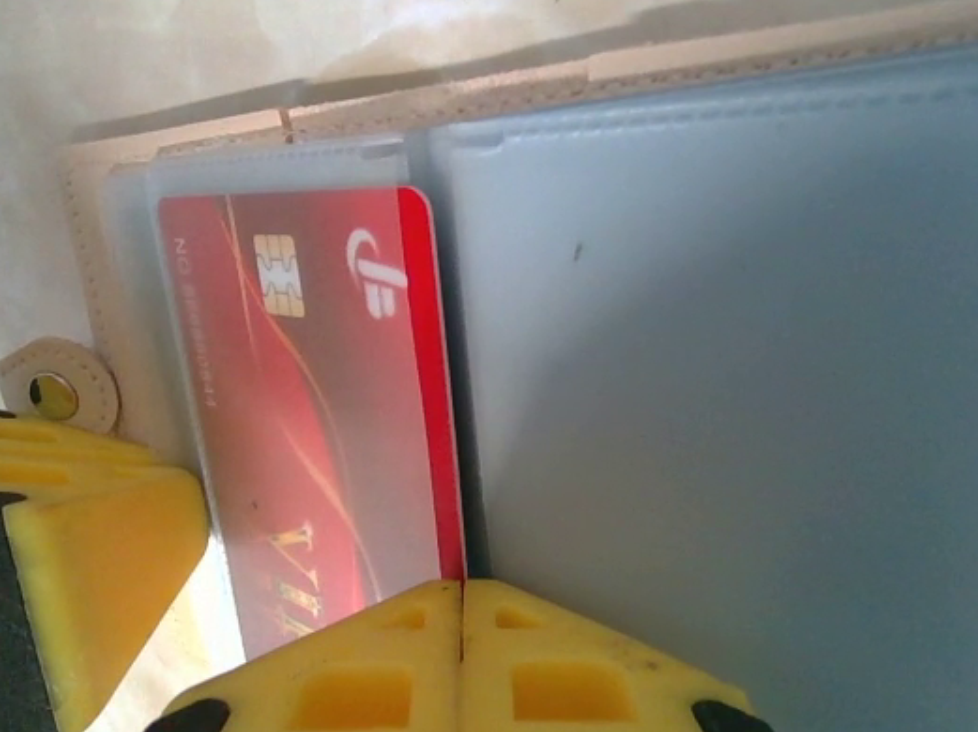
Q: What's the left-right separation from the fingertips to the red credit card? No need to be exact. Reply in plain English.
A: Estimate: 2 centimeters to the left.
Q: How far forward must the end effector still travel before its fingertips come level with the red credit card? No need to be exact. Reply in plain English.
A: Around 2 centimeters forward.
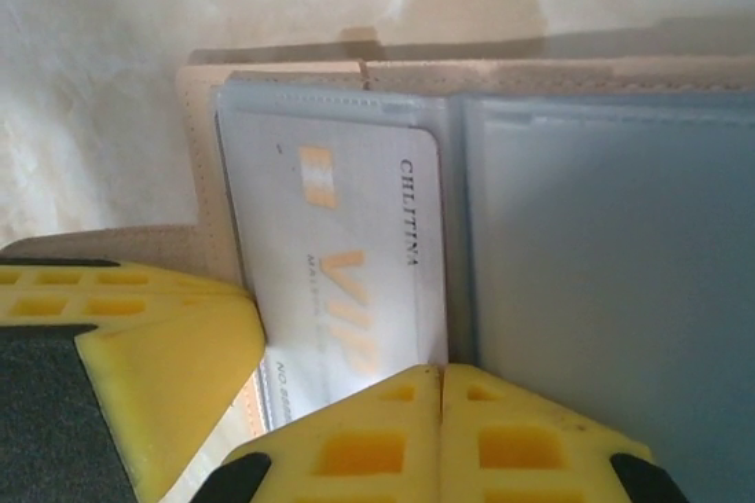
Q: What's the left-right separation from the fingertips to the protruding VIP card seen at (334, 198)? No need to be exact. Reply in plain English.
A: Estimate: 2 centimeters to the left.
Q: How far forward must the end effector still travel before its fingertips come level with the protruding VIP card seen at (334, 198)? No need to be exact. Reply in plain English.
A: Around 2 centimeters forward.
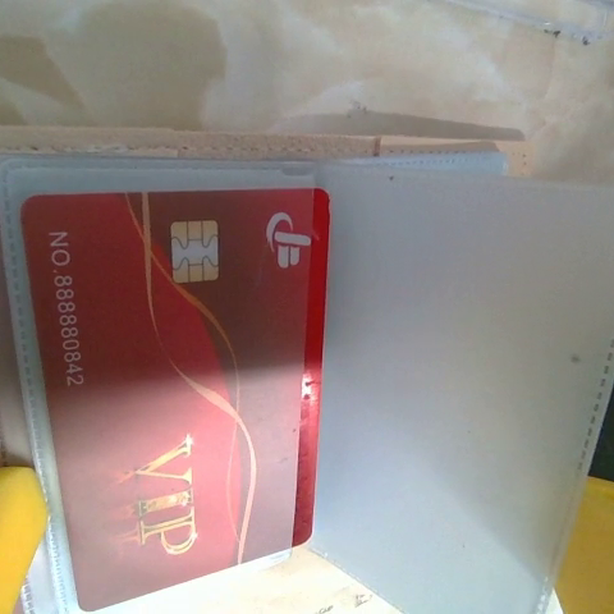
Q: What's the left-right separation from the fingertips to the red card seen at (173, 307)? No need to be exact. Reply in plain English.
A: Estimate: 2 centimeters to the left.
